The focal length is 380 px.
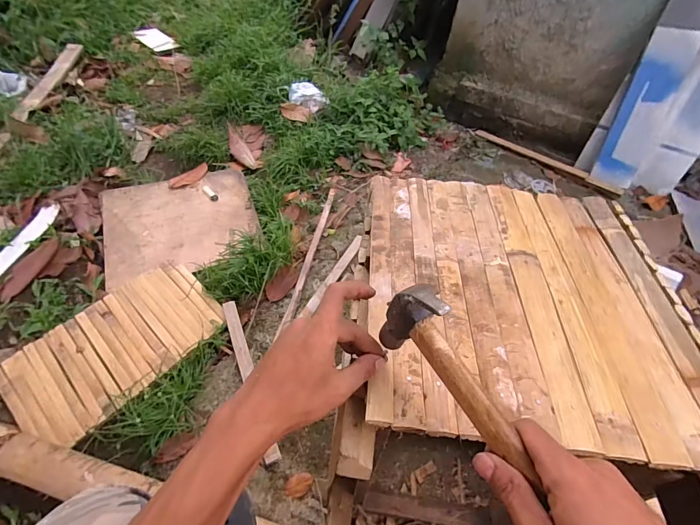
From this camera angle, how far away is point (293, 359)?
0.961 feet

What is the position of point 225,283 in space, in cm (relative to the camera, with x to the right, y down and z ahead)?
(-32.3, 5.5, 96.7)

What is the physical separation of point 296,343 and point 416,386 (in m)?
0.126

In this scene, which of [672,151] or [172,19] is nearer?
[672,151]

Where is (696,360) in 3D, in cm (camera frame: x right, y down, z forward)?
(35.8, 10.1, 39.8)

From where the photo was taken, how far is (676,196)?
55.74 inches

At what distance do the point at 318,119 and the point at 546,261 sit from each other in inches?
47.37

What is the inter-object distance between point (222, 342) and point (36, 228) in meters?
0.723

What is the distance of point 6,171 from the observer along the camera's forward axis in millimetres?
1236

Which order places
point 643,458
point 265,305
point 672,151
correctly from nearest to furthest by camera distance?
point 643,458 < point 265,305 < point 672,151

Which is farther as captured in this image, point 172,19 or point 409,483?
point 172,19

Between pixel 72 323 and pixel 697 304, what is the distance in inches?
67.66

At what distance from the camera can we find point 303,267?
1.073m

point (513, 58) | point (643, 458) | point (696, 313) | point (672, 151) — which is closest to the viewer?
point (643, 458)

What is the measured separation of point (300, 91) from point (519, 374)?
58.22 inches

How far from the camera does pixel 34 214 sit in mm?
1134

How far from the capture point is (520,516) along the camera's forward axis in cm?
22.7

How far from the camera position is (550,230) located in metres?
0.525

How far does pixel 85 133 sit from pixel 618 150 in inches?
76.43

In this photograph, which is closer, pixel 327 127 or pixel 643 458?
pixel 643 458

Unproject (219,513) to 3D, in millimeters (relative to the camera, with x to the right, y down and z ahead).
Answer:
(-89, 170, 253)

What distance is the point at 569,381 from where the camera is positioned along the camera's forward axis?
14.43 inches

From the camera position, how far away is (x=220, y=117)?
58.88 inches
